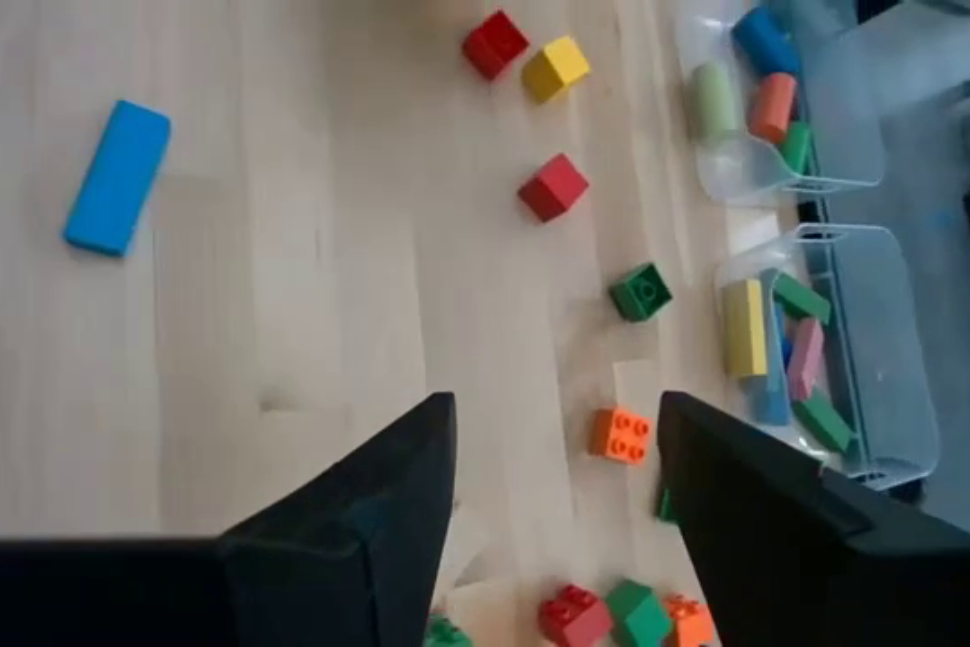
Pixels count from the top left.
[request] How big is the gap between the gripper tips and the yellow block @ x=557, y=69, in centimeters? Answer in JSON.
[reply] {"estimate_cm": 35.3}
